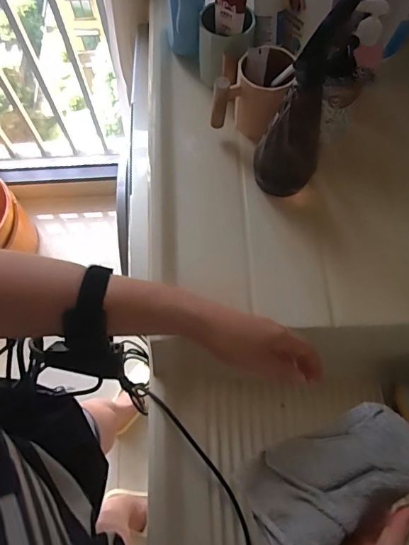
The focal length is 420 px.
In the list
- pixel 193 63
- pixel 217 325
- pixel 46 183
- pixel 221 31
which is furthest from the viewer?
pixel 46 183

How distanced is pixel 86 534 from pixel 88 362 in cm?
16.9

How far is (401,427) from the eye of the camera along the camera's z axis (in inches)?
15.86

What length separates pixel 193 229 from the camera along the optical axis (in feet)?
2.11

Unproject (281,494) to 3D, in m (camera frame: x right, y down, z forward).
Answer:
(0.068, 0.195, 0.400)

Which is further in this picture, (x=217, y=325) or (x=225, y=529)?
(x=225, y=529)

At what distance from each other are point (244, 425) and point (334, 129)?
411mm

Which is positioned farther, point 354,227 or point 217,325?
point 354,227

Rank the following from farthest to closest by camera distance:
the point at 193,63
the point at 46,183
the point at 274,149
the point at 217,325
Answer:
the point at 46,183
the point at 193,63
the point at 274,149
the point at 217,325

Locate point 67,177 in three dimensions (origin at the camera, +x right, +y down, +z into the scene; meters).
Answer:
(-0.499, -0.353, 1.502)

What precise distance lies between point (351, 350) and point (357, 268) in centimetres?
10.7

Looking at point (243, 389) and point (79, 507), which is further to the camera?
point (243, 389)

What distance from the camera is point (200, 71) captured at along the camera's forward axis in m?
0.63

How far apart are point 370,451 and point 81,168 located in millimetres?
1371

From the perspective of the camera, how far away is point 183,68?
665mm

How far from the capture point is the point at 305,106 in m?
0.44

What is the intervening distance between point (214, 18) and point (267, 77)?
4.29 inches

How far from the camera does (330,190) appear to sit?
0.59m

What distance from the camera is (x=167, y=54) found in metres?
0.67

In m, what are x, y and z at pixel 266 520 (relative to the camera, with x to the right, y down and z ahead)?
(0.053, 0.208, 0.383)

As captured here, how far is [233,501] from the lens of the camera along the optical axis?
0.52 meters

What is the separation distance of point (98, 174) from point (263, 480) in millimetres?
1306

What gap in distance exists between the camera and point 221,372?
56.7 centimetres
